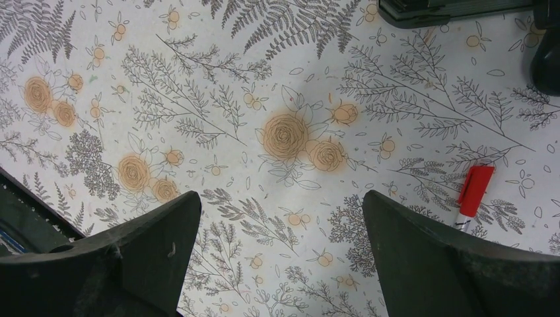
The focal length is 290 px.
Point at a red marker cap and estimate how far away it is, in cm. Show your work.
Location: (479, 175)
Opposite edges: (463, 214), (483, 166)
Size in pixels = sqrt((483 - 463)^2 + (214 - 166)^2) = 52 px
Actual size ≈ 4.0 cm
Distance from the camera = focal length * actual size / size in pixels = 290 * 4.0 / 52 = 22.3 cm
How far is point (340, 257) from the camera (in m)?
0.26
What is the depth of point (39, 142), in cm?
33.0
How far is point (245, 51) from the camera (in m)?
0.25
